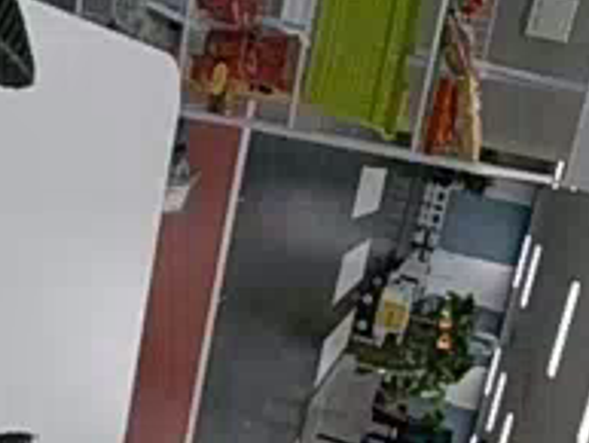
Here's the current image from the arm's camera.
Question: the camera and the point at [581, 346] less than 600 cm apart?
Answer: nope

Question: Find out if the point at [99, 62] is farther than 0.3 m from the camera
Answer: yep

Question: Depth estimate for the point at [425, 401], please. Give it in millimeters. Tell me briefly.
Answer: Along the camera's viewing axis, the point at [425, 401] is 10388 mm out.

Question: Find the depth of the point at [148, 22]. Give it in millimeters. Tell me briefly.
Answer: From where the picture was taken, the point at [148, 22] is about 1719 mm away.

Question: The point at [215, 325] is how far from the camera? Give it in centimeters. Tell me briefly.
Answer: Measured from the camera, the point at [215, 325] is 338.8 cm away.

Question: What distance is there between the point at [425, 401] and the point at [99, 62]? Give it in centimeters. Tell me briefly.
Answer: Going straight from the point at [425, 401] to the point at [99, 62] covers 1063.6 cm.

